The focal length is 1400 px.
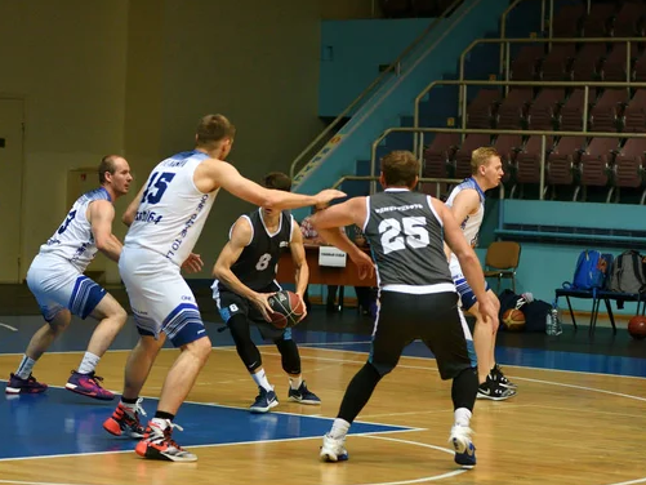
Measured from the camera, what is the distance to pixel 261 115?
23652 mm

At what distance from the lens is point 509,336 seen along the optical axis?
16.5m

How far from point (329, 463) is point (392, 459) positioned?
1.30ft

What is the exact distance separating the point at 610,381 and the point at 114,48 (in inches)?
500

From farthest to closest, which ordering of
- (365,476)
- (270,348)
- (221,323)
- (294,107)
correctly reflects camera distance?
1. (294,107)
2. (221,323)
3. (270,348)
4. (365,476)

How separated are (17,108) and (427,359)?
33.7 feet

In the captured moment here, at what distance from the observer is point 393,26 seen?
24.0 m

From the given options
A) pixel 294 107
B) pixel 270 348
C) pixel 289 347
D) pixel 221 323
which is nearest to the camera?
pixel 289 347

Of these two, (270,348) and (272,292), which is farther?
(270,348)

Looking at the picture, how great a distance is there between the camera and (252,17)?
23433mm

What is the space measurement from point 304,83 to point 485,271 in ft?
24.3

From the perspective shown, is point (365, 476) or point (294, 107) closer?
point (365, 476)

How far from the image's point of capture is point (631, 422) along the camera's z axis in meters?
9.61

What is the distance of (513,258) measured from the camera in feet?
59.7

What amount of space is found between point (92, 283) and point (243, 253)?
1.12 m

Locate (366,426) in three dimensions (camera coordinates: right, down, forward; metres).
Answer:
(0.28, 1.17, 8.95)

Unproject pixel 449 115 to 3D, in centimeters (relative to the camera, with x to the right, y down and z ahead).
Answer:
(197, -198, 2188)

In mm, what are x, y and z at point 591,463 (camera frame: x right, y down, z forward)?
(1487, 1226, 7776)

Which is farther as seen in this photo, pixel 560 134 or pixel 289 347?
pixel 560 134

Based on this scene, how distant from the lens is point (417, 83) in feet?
73.1

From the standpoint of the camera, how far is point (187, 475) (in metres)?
6.97

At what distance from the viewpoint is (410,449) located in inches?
318

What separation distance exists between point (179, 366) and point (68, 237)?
3.00 meters
